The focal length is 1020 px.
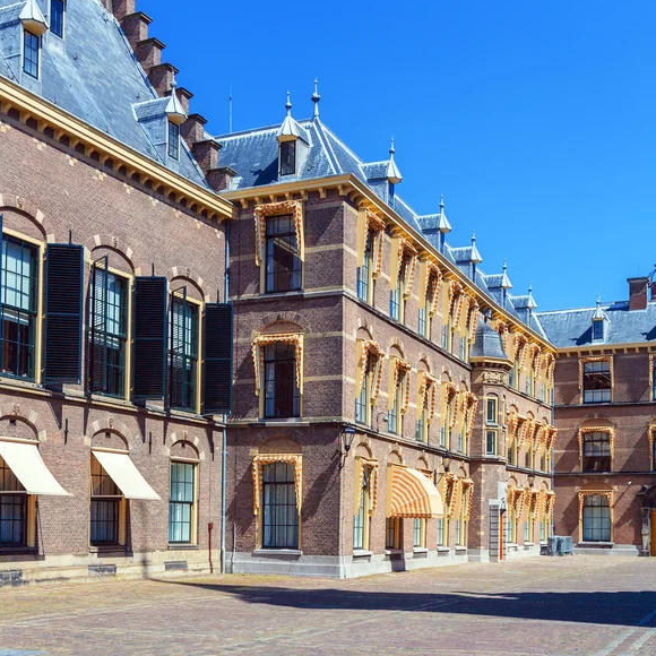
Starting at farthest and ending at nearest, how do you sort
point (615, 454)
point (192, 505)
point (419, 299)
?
point (615, 454) > point (419, 299) > point (192, 505)

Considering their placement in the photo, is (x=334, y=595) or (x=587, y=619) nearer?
(x=587, y=619)

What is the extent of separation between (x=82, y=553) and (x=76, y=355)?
15.6 ft

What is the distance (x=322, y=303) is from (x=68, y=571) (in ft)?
36.3

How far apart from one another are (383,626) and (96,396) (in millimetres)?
10896

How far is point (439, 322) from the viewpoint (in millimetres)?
40062

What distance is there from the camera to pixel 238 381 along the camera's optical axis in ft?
102

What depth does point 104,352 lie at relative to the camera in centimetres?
2492

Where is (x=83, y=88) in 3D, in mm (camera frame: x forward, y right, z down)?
(27088, -6533, -6382)

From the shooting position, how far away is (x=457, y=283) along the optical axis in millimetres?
41807

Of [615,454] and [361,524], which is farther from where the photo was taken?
[615,454]

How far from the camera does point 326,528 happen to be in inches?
1155

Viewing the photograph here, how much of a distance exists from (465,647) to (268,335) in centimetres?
1784

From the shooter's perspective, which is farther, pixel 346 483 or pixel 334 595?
pixel 346 483

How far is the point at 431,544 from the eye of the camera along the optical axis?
38465 millimetres

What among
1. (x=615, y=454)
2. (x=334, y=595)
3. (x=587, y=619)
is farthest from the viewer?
(x=615, y=454)

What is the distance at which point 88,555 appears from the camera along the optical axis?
24.1m

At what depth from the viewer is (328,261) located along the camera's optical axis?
30.4 meters

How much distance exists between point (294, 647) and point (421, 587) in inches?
526

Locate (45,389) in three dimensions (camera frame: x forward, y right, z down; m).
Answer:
(22.83, -6.34, 1.38)

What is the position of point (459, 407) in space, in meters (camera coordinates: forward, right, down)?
(43.23, 5.60, 3.39)

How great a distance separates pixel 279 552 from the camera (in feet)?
97.4

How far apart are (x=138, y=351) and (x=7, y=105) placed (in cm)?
715
